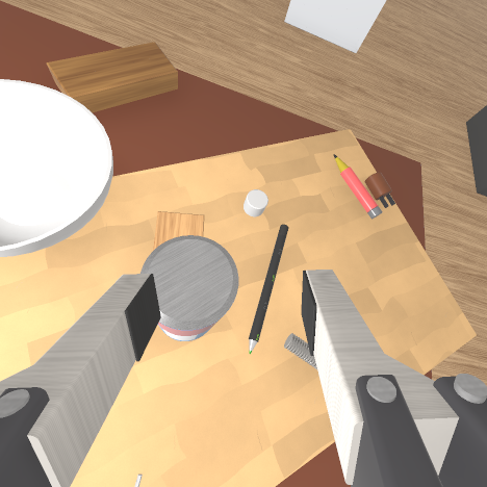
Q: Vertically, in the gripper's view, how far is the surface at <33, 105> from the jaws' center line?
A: up 66 millimetres
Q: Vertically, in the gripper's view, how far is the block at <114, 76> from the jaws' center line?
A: up 99 millimetres
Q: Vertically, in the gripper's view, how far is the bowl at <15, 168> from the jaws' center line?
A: up 11 millimetres
